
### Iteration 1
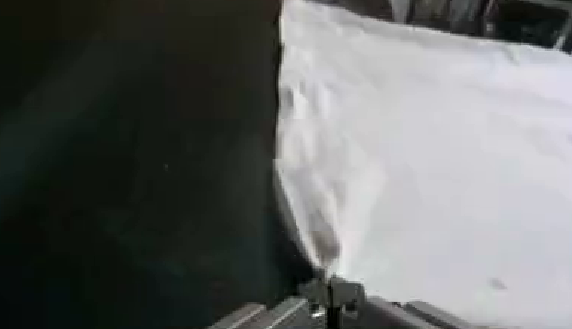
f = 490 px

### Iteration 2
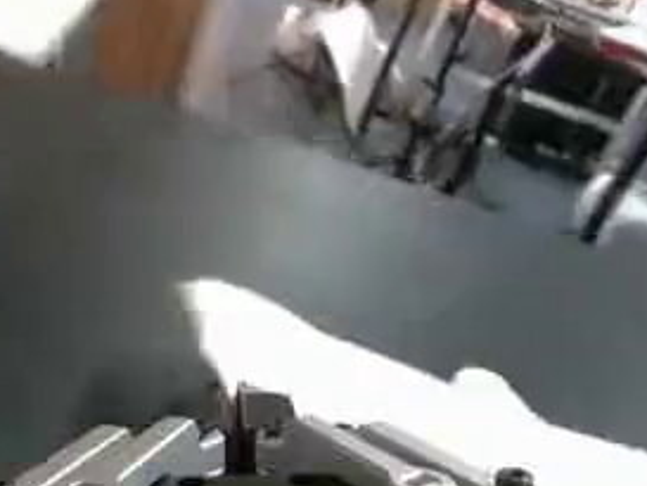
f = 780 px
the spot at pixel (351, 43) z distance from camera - 336.7 cm
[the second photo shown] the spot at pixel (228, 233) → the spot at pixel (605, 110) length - 410.6 cm
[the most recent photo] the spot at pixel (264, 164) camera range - 53.1 cm
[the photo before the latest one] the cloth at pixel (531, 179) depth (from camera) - 35.4 cm
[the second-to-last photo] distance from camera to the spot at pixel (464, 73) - 49.7 cm
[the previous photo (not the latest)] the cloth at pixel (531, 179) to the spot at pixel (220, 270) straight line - 24.4 cm
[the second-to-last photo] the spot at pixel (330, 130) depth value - 36.3 cm
